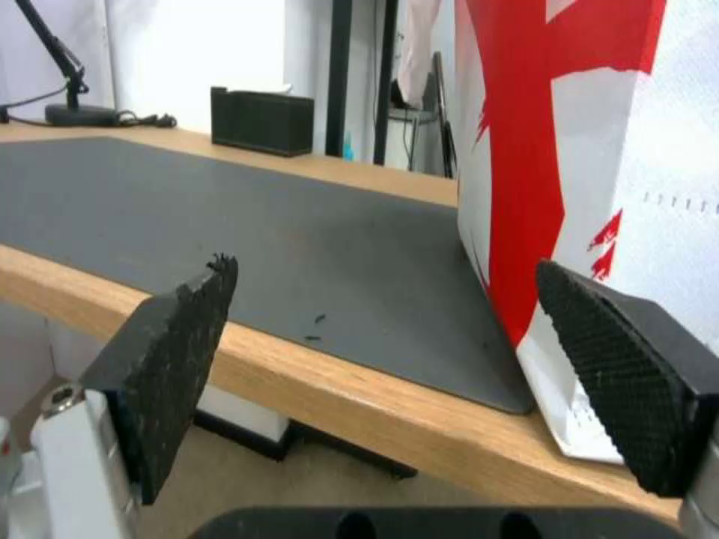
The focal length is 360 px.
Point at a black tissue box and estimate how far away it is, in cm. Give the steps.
Pixel: (251, 120)
Endpoints: (211, 116), (312, 128)
Span in pixels = √((312 - 211)² + (128 - 116)²) = 102 px
Actual span ≈ 22.9 cm
Depth = focal length · actual span / span in pixels = 360 · 22.9 / 102 = 80.8 cm
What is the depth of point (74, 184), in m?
0.479
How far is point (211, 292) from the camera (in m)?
0.119
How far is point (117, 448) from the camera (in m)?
0.076
